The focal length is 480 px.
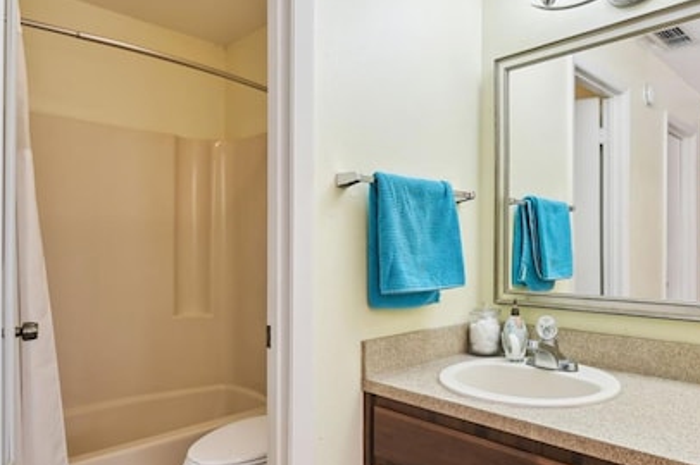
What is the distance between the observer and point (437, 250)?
1.47 meters

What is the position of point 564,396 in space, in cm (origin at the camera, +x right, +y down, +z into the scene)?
(64, 49, 133)

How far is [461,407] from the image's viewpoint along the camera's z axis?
113 cm

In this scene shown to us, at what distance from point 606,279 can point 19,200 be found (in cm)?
188

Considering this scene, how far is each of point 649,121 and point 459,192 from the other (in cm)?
65

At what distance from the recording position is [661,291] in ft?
4.30

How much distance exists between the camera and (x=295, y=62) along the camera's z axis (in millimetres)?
1296

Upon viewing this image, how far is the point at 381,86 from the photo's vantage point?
58.1 inches

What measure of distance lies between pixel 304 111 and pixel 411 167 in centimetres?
41

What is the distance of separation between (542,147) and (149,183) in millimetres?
2167

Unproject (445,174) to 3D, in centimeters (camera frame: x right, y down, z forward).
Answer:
(35, -20, 166)

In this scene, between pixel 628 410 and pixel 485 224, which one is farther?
pixel 485 224

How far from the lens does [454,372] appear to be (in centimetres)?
141

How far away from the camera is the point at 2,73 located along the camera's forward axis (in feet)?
3.74

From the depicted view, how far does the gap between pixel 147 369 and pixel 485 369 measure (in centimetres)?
206

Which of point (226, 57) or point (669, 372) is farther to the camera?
point (226, 57)

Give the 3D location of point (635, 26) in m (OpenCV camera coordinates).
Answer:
(0.89, -0.64, 1.37)

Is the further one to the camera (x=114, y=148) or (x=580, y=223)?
(x=114, y=148)

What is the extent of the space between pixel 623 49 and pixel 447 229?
2.65ft

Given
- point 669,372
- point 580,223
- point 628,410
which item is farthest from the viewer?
point 580,223

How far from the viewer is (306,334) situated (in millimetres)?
1284

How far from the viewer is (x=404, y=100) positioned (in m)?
1.53

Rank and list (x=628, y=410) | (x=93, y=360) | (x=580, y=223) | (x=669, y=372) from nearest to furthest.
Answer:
(x=628, y=410) < (x=669, y=372) < (x=580, y=223) < (x=93, y=360)
